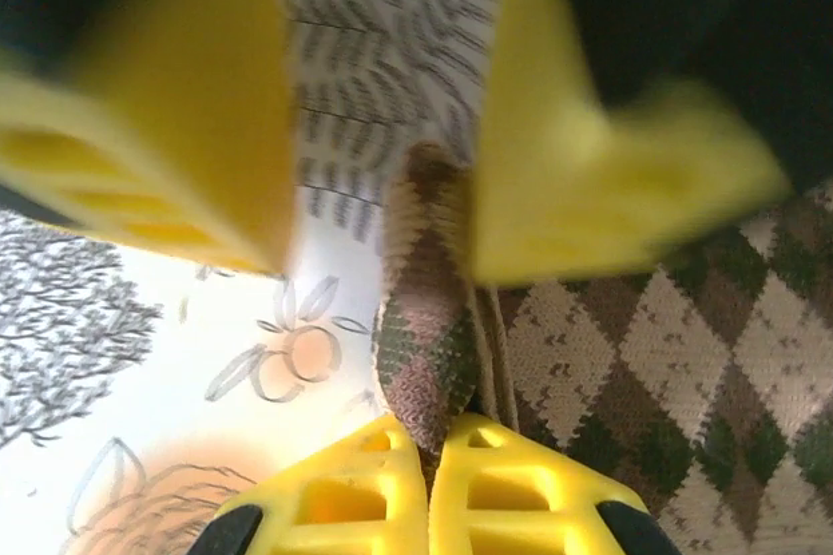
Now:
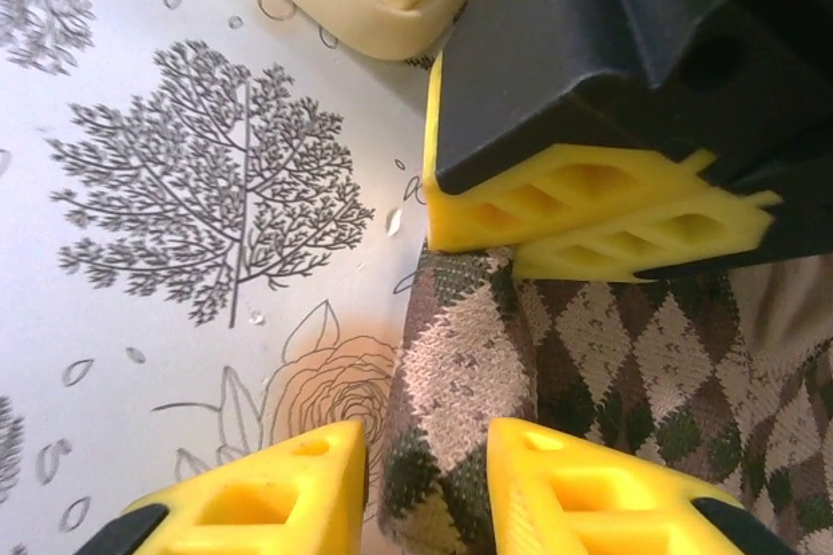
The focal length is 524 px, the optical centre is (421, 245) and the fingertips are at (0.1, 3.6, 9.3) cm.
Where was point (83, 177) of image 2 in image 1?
out of view
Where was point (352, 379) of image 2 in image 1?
[171, 525]
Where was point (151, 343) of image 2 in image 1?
out of view
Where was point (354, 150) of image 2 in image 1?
[119, 241]
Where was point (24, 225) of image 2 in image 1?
out of view
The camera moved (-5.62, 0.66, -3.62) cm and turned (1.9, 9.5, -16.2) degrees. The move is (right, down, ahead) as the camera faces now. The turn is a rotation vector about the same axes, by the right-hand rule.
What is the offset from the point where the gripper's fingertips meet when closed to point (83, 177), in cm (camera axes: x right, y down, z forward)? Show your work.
Match in image 1: out of view, so can't triangulate
Depth by eye ≈ 10.1 cm
Right of the camera = (x - centre x) · depth / focal length = (83 - 421) · 10.1 / 524 = -6.5 cm
Down from the camera = (y - centre y) · depth / focal length = (177 - 245) · 10.1 / 524 = -1.3 cm
Offset = (right, down, depth) - fingertips = (-6.5, -1.3, 10.1) - (0.1, 3.6, 9.3) = (-6.6, -4.9, 0.8) cm
Between the fingers? no
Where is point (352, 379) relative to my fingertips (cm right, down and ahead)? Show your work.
Match in image 1: (171, 525)
Lens distortion: small
Without the rotation = (171, 525) rotated by (-1.9, -9.5, 16.2) degrees = (-35, 476)
Parallax in x = -35 - 352 = -387 px
Pixels from centre = -35 - 421 = -456 px
Depth = (focal length · move right - pixels from centre · move ahead) / parallax = (524 · (-5.62) - (-456) · (-3.62)) / (-387) = (-2944.88 - 1650.72) / (-387) = -4595.6 / (-387) = 11.9 cm
Right of the camera = (x - centre x) · depth / focal length = (352 - 421) · 11.9 / 524 = -1.6 cm
Down from the camera = (y - centre y) · depth / focal length = (379 - 245) · 11.9 / 524 = 3.0 cm
Offset = (right, down, depth) - fingertips = (-1.6, 3.0, 11.9) - (0.1, 3.6, 9.3) = (-1.7, -0.6, 2.6) cm
Between the fingers? no
